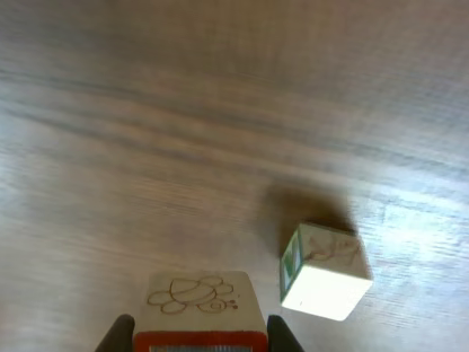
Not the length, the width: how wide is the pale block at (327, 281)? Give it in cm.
4.4 cm

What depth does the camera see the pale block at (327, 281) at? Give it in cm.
15.9 cm

